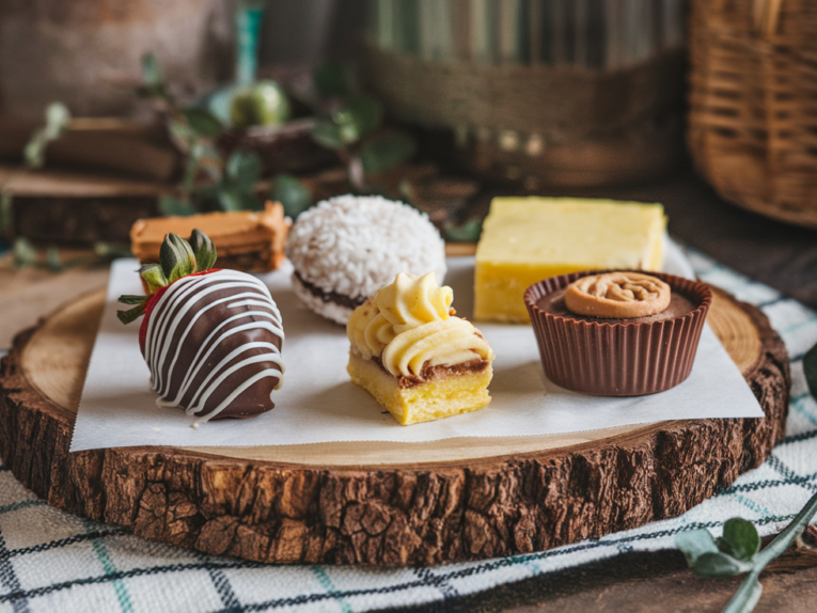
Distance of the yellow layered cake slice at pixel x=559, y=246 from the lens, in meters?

~0.583 m

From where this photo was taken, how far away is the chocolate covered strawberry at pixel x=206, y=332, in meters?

~0.501 m

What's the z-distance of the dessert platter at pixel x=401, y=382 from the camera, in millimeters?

~495 mm

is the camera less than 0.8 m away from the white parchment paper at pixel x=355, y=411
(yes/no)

Yes

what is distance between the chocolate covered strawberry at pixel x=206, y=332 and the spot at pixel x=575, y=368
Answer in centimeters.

~12.7 cm

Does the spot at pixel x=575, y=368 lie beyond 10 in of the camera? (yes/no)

Yes

